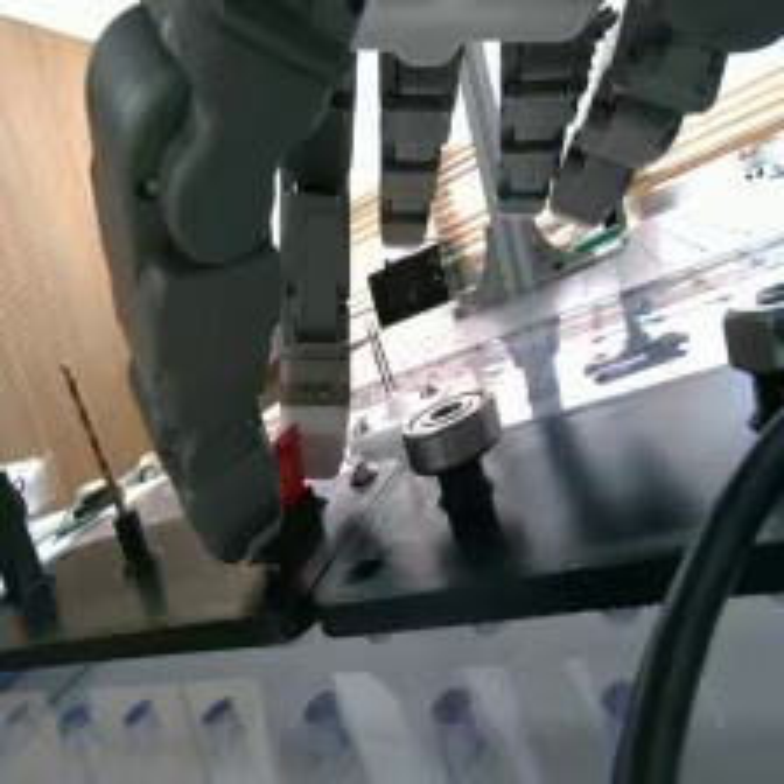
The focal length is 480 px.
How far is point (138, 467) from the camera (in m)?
2.581
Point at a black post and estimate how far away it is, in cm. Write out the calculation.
Location: (470, 498)
Edge pixels: (442, 510), (491, 501)
Size in the image = √((491 - 442)² + (510 - 501)²) = 50 px
Actual size ≈ 1.1 cm
Distance = focal length · actual size / size in the image = 480 · 1.1 / 50 = 10.6 cm
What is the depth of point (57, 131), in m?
2.269
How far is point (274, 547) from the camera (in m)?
0.135
